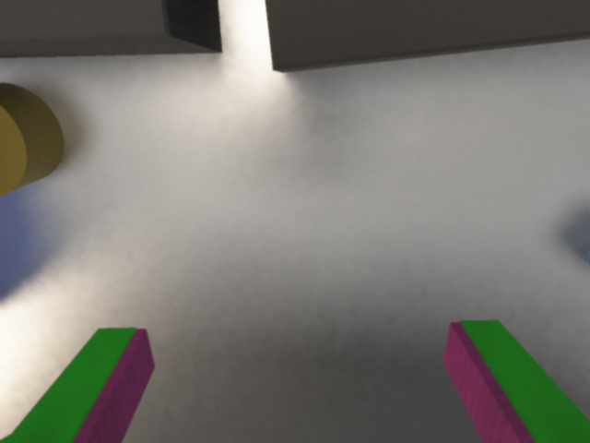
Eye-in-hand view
The point at (458,54) is it farther from camera than the point at (372,258)? no
How far would I have to move to get from the point at (231,77) to the point at (484,148) in a straight line? Give it in meters. No need to be exact. Digits only. 0.12
Not the pixel distance, the real one: how far is the point at (372,258) from the point at (482,269)? Give it in meters. No need to be exact. Digits only. 0.06
From the viewpoint of this shot, is the point at (484,148) under 0.13 meters away? no
how far is it the point at (458,54) to the point at (471,144)
Give it in meters. No need to be exact. Digits only. 0.04
For this image, determine the depth of the point at (231,77). Give it in meters. No need to be exact. Digits only. 0.16
Camera distance of the point at (482,269)? Give it in meters. No need to be exact. Digits only. 0.19
The point at (471,144) vs the point at (576,17): is the first one farther from the camera? yes
